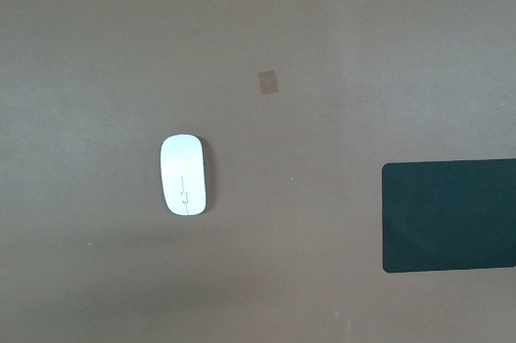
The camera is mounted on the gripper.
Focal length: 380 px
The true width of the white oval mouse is 5.9 cm.
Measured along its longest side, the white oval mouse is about 11.1 cm.
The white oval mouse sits 52.0 cm from the camera.
